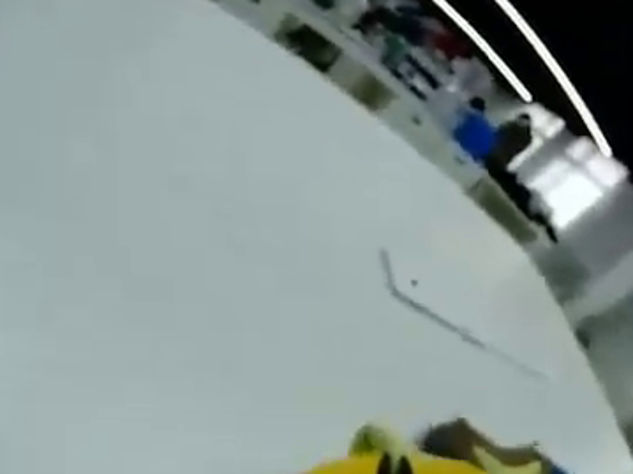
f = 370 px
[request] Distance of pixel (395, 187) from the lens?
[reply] 511 millimetres
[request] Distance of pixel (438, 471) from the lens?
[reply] 84 millimetres
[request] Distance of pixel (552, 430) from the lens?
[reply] 308 millimetres
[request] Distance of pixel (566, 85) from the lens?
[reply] 4025 millimetres
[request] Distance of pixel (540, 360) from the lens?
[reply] 434 millimetres
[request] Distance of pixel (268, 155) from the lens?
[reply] 328 millimetres
